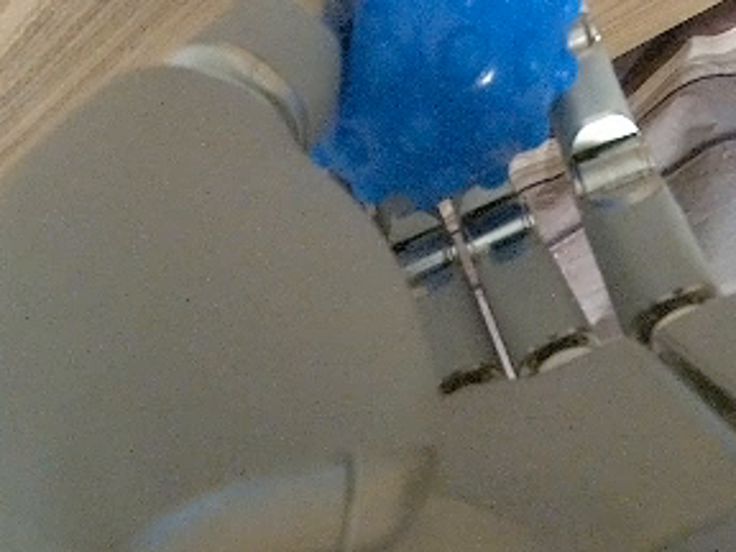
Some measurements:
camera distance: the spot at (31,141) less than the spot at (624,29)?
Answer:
yep
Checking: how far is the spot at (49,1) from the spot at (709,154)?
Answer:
around 40.1 centimeters
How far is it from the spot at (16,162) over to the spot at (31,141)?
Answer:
around 2.5 centimeters
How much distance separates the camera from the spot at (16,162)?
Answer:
around 34.5 centimeters
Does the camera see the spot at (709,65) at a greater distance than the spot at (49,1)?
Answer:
yep
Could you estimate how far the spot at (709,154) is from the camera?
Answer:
around 38.6 centimeters
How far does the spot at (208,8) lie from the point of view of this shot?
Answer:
around 26.3 centimeters
